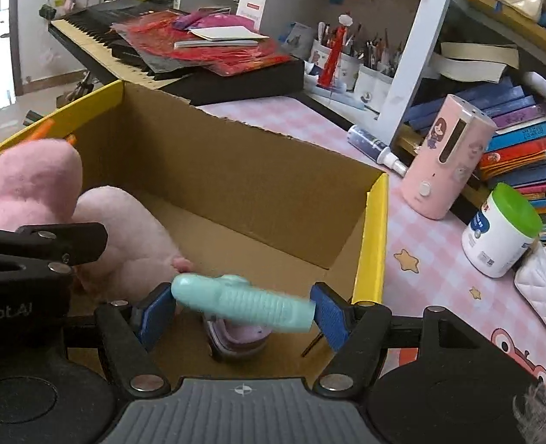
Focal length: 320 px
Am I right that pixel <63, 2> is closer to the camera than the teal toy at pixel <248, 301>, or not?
nope

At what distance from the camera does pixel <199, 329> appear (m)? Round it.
0.23

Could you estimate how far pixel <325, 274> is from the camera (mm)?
304

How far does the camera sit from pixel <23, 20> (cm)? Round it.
142

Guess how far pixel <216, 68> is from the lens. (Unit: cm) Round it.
50

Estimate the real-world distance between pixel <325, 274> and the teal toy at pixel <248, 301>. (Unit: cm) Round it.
19

